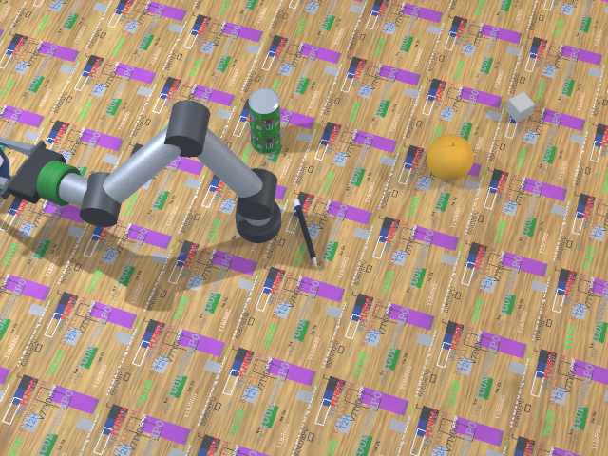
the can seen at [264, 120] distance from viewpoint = 1.95 m
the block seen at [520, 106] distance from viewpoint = 2.06 m
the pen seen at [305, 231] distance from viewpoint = 1.96 m
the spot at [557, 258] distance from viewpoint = 1.95 m
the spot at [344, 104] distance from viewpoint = 2.10 m
